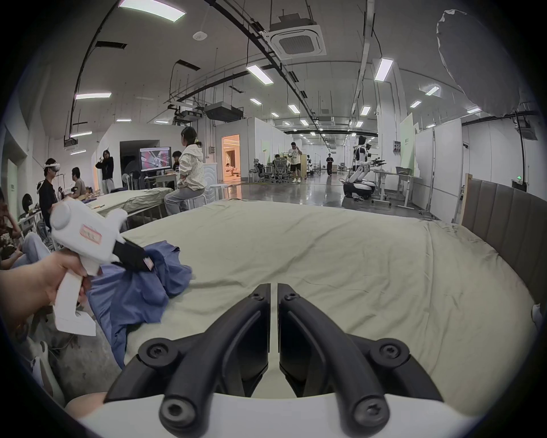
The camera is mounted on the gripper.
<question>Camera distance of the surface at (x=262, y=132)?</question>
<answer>Close to 7.191 metres.</answer>
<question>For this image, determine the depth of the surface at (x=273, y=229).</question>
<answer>It's roughly 0.690 metres from the lens.</answer>
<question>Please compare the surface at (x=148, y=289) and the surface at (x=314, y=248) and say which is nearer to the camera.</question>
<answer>The surface at (x=148, y=289).</answer>
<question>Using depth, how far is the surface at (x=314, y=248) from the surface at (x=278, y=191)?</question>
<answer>The distance is about 4.564 metres.</answer>
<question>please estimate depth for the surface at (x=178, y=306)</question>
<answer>It's about 0.269 metres away.</answer>
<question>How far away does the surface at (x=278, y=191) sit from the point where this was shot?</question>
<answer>About 4.979 metres.</answer>
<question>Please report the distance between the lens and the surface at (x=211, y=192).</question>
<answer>It's about 2.827 metres away.</answer>
